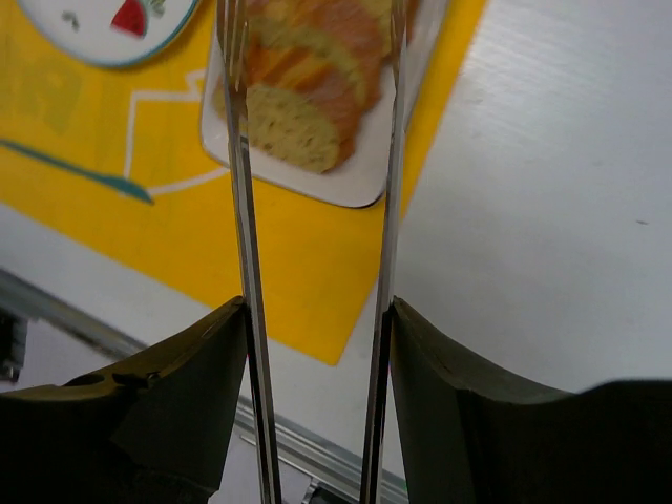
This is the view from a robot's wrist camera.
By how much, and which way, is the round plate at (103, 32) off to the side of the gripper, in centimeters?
19.2 to the left
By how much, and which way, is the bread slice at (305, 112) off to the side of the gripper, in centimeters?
1.5 to the left
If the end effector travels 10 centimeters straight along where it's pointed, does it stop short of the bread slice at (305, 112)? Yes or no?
yes
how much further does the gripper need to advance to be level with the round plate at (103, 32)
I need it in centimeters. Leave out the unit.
28.1
